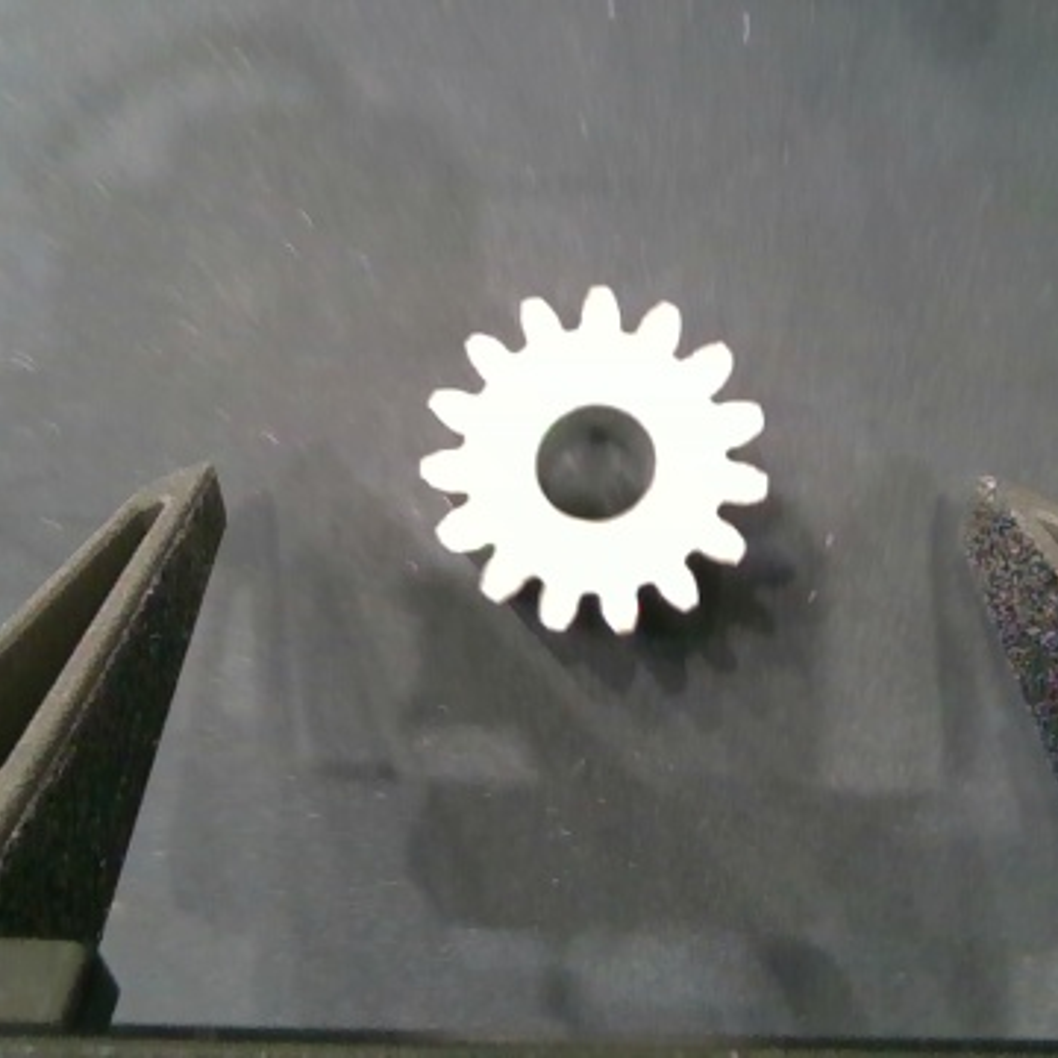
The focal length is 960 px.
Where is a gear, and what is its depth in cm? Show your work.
Pixel: (609, 368)
Edges: (482, 570), (709, 344)
Apparent span = √((709 − 482)² + (570 − 344)²) = 320 px
Physical span ≈ 4.0 cm
Distance from the camera = focal length × physical span ÷ apparent span = 960 × 4.0 ÷ 320 = 12.0 cm
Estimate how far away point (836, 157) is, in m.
0.143
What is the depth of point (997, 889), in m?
0.137
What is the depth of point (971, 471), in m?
0.141
